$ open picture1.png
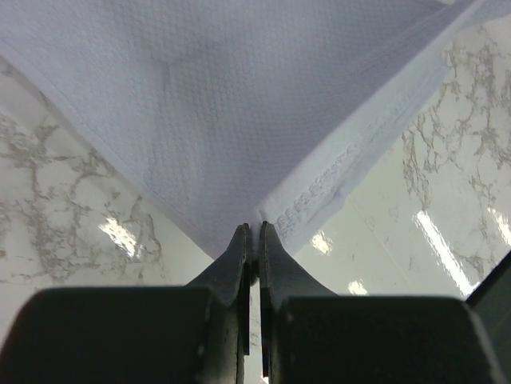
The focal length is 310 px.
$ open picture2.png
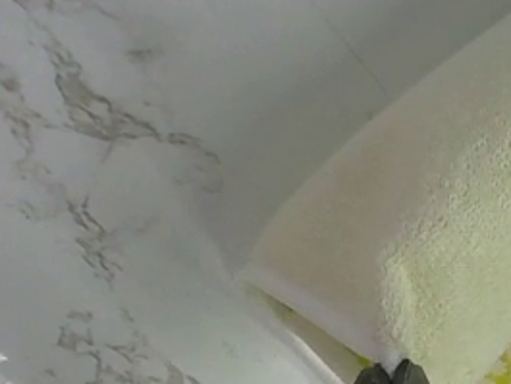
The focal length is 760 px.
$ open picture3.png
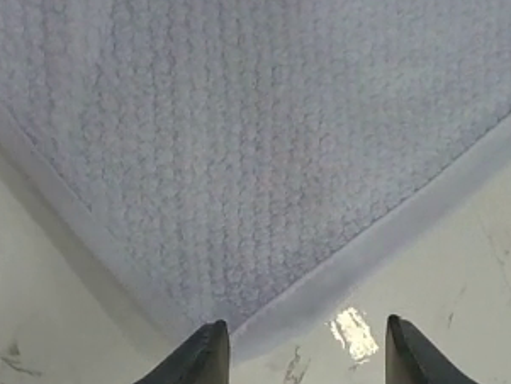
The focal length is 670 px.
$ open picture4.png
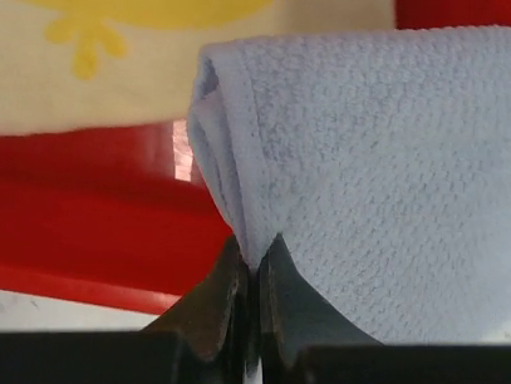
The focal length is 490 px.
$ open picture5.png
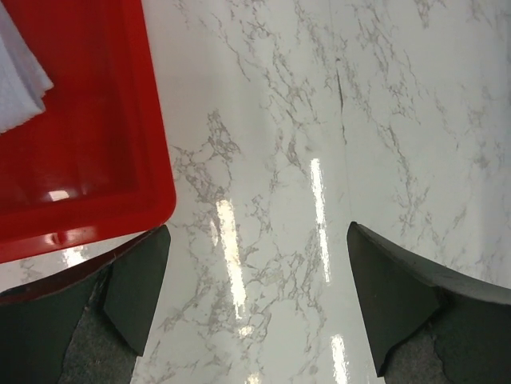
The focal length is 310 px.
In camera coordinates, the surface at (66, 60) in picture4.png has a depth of 24 centimeters.
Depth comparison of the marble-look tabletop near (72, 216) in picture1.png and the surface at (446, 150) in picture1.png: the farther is the surface at (446, 150) in picture1.png.
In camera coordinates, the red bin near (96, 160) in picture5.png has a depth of 26 centimeters.
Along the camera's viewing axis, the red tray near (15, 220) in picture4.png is 25 centimeters out.
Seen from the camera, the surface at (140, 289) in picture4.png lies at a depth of 22 centimeters.
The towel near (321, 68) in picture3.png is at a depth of 20 centimeters.
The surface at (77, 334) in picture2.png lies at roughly 23 centimeters from the camera.
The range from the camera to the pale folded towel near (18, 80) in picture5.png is 20 centimeters.
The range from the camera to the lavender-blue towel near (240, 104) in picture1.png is 21 centimeters.
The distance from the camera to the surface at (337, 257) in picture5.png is 38 centimeters.
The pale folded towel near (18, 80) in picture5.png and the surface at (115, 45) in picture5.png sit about 9 centimeters from each other.
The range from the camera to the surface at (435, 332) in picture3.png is 22 centimeters.
